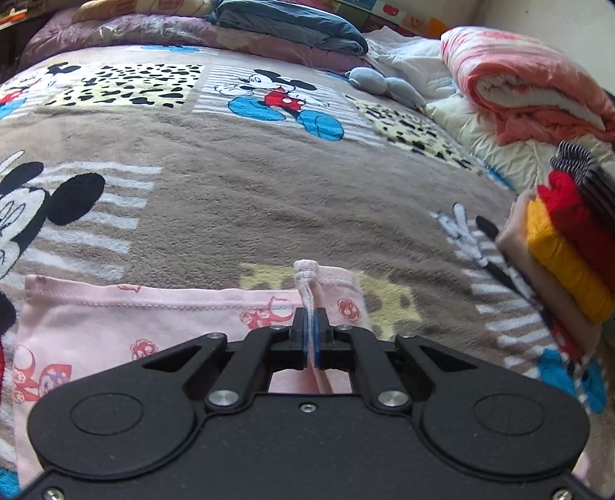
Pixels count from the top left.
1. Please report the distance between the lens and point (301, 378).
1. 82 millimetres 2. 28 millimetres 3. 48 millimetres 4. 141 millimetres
4. 141 millimetres
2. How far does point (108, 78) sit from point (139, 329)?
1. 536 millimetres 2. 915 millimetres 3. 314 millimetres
1. 536 millimetres
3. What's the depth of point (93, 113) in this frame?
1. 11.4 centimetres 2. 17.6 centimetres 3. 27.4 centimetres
3. 27.4 centimetres
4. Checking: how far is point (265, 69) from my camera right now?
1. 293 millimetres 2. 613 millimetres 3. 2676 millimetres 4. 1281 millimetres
2. 613 millimetres
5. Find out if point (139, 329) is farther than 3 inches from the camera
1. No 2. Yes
2. Yes
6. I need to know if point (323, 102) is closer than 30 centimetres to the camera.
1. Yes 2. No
2. No
